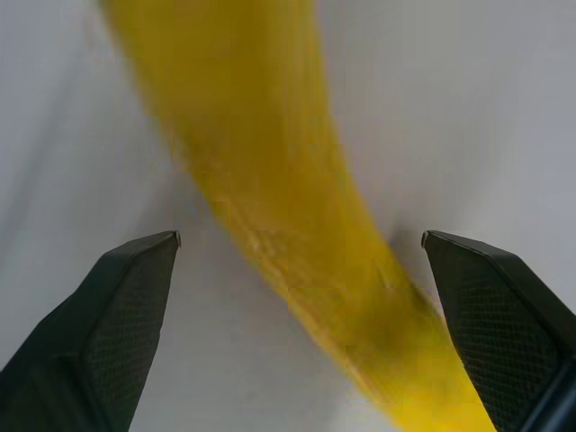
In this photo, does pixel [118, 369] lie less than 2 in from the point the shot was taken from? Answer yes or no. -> No
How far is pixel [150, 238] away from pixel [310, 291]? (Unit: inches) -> 1.7 in
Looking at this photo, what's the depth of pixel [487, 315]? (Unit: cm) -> 7.2 cm
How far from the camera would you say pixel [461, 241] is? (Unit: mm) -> 87 mm
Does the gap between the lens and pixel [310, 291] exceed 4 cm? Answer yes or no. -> Yes
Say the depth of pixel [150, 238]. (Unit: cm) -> 9.0 cm
